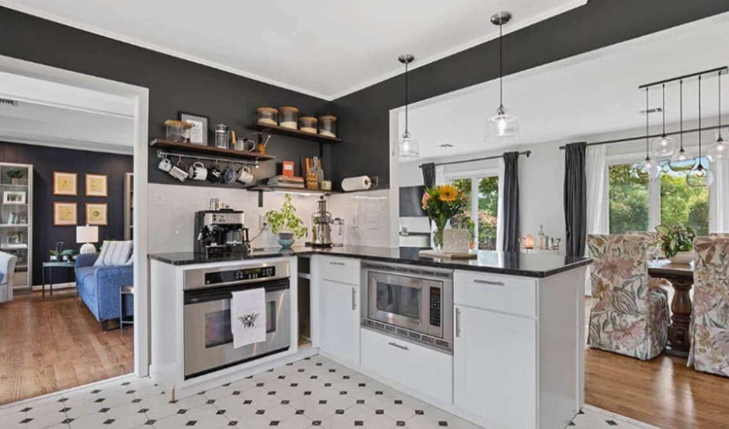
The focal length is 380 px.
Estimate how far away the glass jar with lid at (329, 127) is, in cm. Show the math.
Endpoints: (328, 114), (328, 136)
Physical size ≈ 22.7 cm
Apparent size = 136 - 114 = 22 px
Distance = focal length × physical size / apparent size = 380 × 22.7 / 22 = 392.1 cm
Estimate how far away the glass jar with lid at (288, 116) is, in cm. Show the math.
Endpoints: (288, 106), (288, 128)
Physical size ≈ 21.7 cm
Apparent size = 128 - 106 = 22 px
Distance = focal length × physical size / apparent size = 380 × 21.7 / 22 = 374.8 cm
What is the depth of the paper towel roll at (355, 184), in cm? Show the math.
Endpoints: (341, 186), (372, 182)
Physical size ≈ 30.0 cm
Apparent size = √((372 - 341)² + (186 - 182)²) = 31 px
Distance = focal length × physical size / apparent size = 380 × 30.0 / 31 = 367.7 cm
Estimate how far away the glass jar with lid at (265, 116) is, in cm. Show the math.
Endpoints: (256, 115), (277, 115)
Physical size ≈ 19.4 cm
Apparent size = 277 - 256 = 21 px
Distance = focal length × physical size / apparent size = 380 × 19.4 / 21 = 351.0 cm
